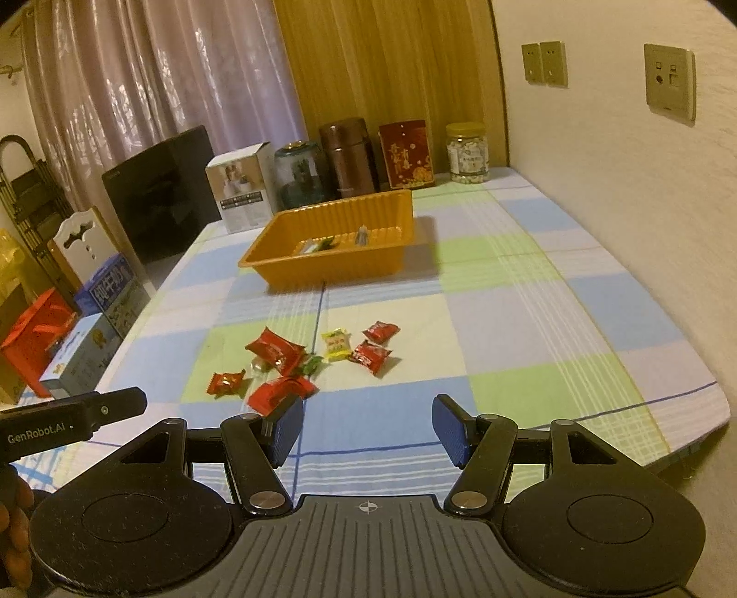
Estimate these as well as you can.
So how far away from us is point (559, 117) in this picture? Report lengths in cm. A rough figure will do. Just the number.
49
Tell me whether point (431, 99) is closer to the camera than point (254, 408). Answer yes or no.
No.
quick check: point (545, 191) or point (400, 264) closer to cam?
point (400, 264)
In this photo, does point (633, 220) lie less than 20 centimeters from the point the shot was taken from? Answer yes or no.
No.
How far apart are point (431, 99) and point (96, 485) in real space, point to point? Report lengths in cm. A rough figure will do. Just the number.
90
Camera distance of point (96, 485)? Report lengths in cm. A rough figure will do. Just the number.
5
